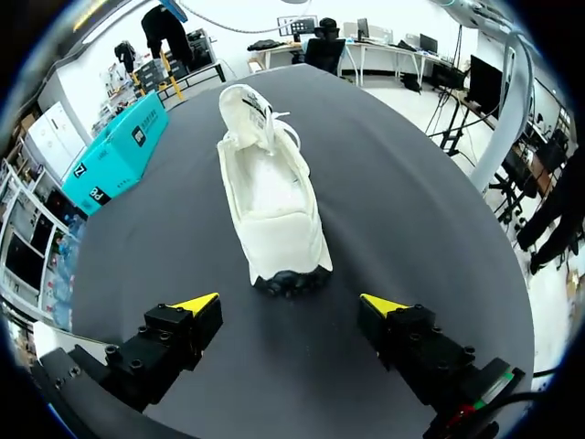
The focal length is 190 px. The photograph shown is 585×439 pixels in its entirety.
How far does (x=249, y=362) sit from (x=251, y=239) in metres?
0.142

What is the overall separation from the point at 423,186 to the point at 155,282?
1.433 feet

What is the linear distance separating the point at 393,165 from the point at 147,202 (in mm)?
477

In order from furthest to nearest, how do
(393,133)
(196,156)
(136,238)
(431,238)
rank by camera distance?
(196,156)
(393,133)
(136,238)
(431,238)

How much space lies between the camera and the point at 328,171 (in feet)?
0.944

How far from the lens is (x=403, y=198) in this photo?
244 mm

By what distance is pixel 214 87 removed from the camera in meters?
0.722

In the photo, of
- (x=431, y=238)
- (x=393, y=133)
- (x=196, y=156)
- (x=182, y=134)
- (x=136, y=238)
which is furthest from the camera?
(x=182, y=134)

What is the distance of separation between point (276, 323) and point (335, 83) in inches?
27.10

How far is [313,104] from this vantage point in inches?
16.83

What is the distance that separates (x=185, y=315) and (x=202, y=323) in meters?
0.017

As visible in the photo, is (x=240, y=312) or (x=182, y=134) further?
(x=182, y=134)

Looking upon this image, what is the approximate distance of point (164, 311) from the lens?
6.9cm

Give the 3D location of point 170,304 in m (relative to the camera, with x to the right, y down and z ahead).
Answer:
(-0.162, 0.107, 0.207)

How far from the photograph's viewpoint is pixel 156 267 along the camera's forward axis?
0.783 feet

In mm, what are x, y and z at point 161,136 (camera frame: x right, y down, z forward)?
(-442, -298, 499)

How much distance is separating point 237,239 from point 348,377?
21.4 cm

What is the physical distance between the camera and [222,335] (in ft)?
0.601

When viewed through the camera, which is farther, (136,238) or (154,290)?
(136,238)

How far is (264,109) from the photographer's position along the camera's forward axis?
15.0 cm

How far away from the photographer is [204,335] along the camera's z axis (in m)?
0.084

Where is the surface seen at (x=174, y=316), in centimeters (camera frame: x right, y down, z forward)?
(-5.2, 4.1, 6.7)
